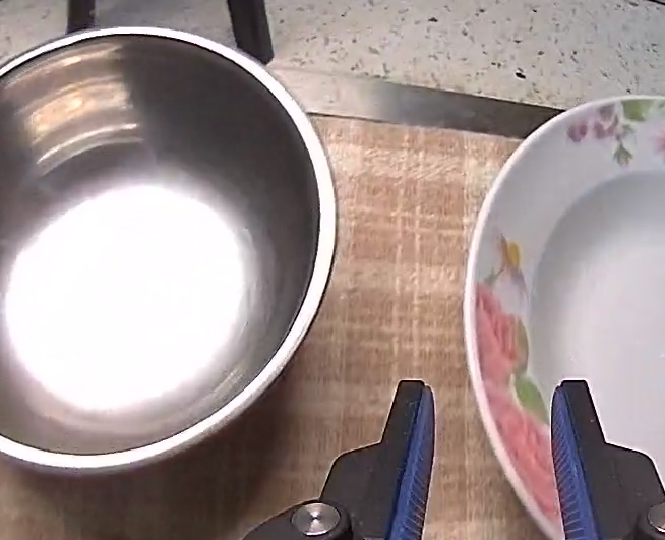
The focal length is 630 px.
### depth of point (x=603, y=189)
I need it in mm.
Approximately 195mm

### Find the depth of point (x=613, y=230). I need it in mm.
Approximately 199mm

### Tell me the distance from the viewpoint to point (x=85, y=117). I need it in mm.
Approximately 164mm

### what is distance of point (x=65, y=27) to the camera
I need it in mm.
Approximately 256mm

